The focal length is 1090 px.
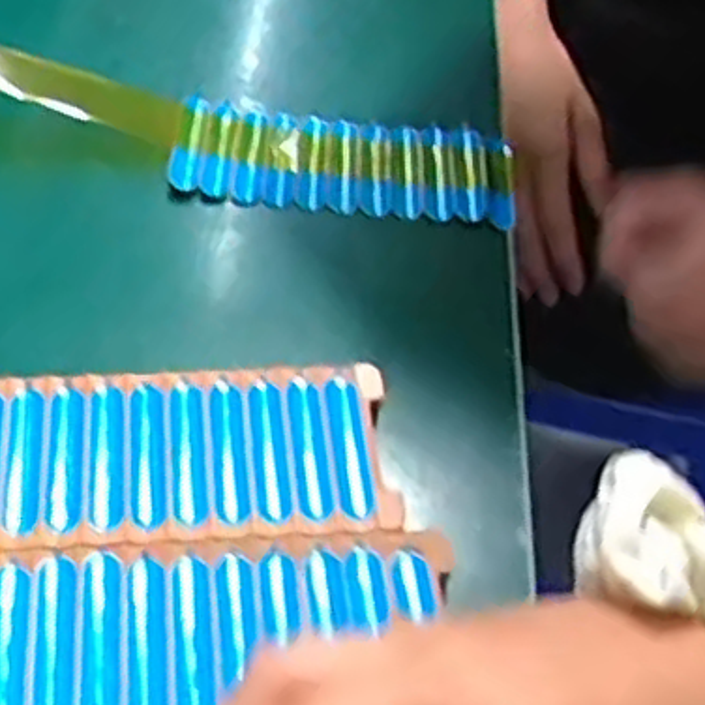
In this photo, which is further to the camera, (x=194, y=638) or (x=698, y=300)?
(x=698, y=300)

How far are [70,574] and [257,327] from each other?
0.190 meters

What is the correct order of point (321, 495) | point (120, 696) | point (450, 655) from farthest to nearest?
point (321, 495) → point (120, 696) → point (450, 655)

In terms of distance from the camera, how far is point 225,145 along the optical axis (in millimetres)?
543

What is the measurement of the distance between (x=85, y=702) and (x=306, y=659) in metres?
0.132

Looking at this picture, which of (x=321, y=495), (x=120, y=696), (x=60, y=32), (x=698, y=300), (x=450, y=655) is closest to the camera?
(x=450, y=655)

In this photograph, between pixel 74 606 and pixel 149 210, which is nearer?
pixel 74 606

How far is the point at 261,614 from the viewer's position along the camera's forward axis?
0.397m

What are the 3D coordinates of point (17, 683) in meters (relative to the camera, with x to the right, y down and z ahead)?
(-0.112, 0.110, 0.369)

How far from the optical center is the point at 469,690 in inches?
9.98

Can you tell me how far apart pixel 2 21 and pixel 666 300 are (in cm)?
85.7

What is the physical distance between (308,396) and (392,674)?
0.644ft

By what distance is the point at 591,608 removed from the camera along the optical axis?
295 mm

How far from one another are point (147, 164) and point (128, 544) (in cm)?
19.8

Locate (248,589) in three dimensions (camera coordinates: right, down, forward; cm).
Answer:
(-3.8, 8.5, 40.0)

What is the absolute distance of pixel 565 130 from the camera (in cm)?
65.4

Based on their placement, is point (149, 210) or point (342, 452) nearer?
point (342, 452)

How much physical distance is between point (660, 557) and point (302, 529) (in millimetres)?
157

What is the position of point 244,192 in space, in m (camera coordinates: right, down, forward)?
(-0.052, -0.077, 0.521)

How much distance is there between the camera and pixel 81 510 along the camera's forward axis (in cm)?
40.7

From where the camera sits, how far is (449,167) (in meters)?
0.539

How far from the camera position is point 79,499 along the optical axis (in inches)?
16.09

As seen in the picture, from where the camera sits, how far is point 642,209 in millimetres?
506
